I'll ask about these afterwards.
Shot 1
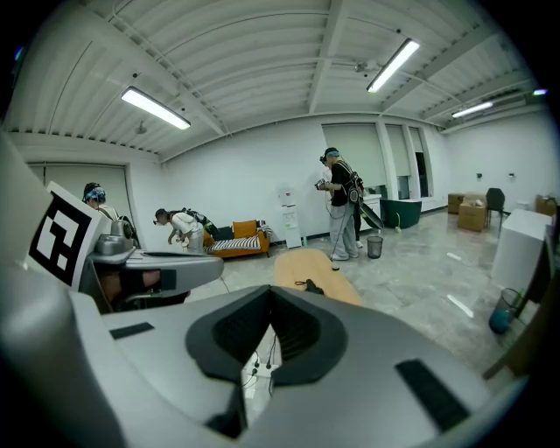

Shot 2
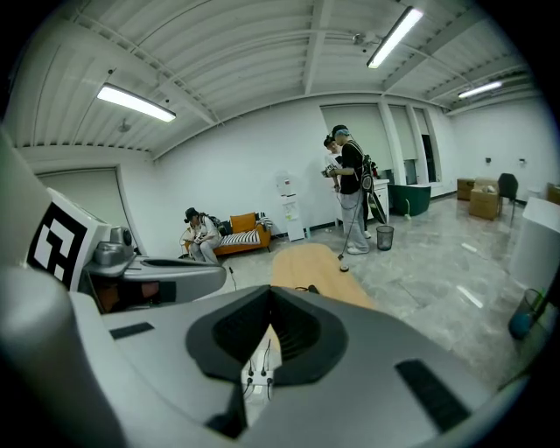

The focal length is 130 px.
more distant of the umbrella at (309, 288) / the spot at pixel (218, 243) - the spot at pixel (218, 243)
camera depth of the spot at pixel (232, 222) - 266 cm
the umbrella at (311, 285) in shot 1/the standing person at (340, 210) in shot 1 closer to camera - the umbrella
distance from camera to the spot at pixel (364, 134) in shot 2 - 219 cm
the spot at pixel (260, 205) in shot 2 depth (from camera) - 265 cm
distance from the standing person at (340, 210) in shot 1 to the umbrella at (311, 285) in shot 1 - 119 cm
